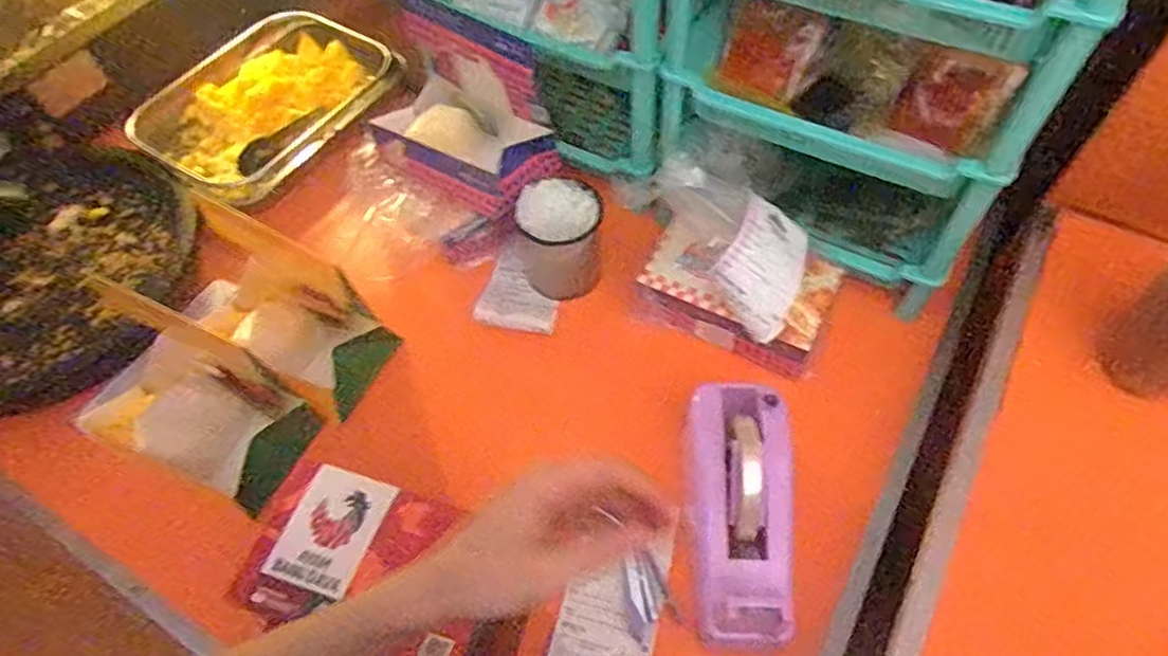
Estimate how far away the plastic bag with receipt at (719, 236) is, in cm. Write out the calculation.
Opposite edges: (661, 168), (794, 302)
Actual span ≈ 17.4 cm
Span in pixels = √((794 − 661)² + (302 − 168)²) = 189 px
Focal length ≈ 680 px
Depth = focal length × actual span ÷ span in pixels = 680 × 17.4 ÷ 189 = 62.6 cm
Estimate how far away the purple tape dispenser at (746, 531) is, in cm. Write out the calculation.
Opposite edges: (738, 383), (741, 648)
Actual span ≈ 20.8 cm
Span in pixels = √((741 − 738)² + (648 − 383)²) = 265 px
Depth = focal length × actual span ÷ span in pixels = 680 × 20.8 ÷ 265 = 53.4 cm
